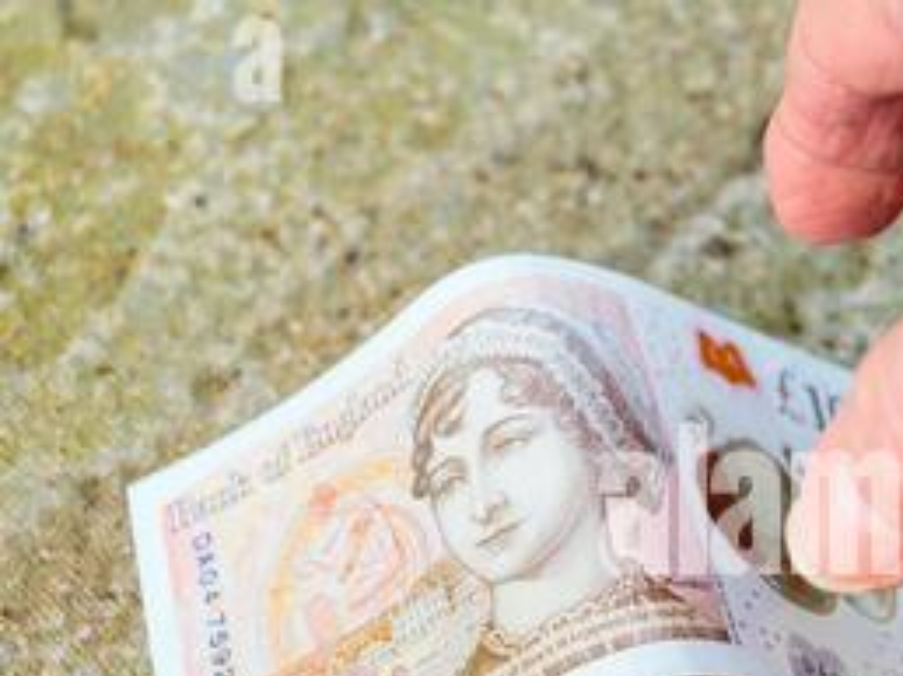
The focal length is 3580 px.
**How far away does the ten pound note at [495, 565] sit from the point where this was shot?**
51.7 cm.

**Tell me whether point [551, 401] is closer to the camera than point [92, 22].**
Yes.

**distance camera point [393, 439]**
53.6 cm.

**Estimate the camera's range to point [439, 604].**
51.7 cm.

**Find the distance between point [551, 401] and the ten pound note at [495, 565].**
2.8 cm.

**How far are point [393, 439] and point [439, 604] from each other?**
3.2 cm.

